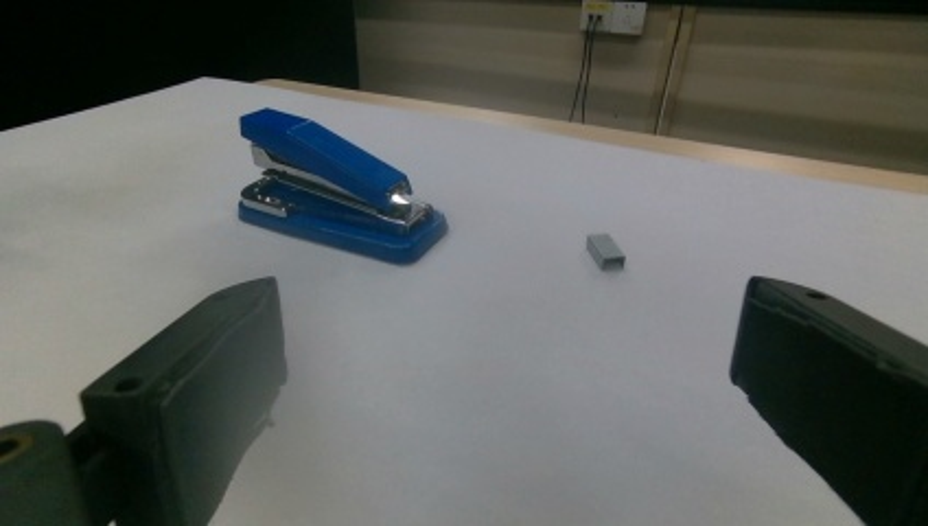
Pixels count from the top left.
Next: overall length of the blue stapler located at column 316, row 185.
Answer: Along its longest axis, the blue stapler located at column 316, row 185 measures 0.124 metres.
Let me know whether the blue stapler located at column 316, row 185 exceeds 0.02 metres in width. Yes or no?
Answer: yes
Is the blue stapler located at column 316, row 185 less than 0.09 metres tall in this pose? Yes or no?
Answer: yes
